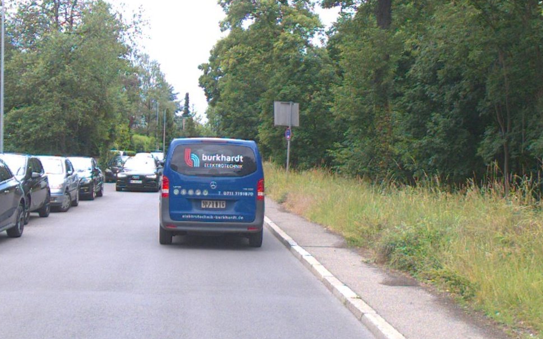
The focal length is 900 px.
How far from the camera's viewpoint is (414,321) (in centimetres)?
847

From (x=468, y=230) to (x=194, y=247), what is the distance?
5250 mm

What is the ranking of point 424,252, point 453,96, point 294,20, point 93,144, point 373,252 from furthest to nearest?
point 93,144
point 294,20
point 453,96
point 373,252
point 424,252

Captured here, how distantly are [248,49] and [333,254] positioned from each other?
44265 millimetres

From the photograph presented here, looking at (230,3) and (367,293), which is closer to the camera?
(367,293)

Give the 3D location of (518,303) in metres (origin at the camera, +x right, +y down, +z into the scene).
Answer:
(2.44, 1.26, 9.12)

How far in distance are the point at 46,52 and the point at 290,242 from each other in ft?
116

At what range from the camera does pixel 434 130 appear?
3876cm

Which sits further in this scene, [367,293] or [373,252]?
[373,252]

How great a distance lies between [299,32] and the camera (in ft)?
189

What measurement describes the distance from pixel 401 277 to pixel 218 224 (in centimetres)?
407

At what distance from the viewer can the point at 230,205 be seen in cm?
1501

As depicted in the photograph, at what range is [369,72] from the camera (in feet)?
90.0

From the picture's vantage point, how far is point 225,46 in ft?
197

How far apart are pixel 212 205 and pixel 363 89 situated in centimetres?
1504

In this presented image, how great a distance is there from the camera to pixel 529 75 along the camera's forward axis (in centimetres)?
3068

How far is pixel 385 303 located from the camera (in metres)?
9.49

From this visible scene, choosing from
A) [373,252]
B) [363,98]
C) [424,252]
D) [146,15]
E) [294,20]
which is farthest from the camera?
[294,20]

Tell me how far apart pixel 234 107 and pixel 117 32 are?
955 inches

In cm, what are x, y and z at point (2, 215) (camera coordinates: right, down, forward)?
(-457, 75, 1513)

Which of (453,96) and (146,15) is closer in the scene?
(453,96)

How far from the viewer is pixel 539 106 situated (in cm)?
3068

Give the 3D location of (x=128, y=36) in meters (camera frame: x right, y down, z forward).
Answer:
(-8.67, -7.68, 54.23)
